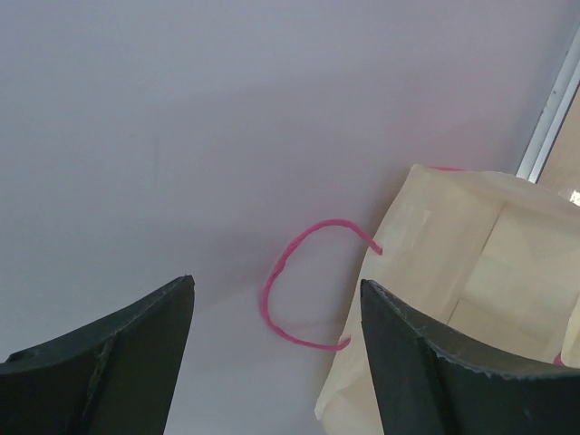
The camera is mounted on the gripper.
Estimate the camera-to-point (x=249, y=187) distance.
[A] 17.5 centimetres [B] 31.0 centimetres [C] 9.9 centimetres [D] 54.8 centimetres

A

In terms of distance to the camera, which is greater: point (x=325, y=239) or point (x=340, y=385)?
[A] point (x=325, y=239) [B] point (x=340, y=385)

B

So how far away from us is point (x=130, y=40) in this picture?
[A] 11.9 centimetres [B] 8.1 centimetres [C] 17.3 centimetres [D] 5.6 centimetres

A

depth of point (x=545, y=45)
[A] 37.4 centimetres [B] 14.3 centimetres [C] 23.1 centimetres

A

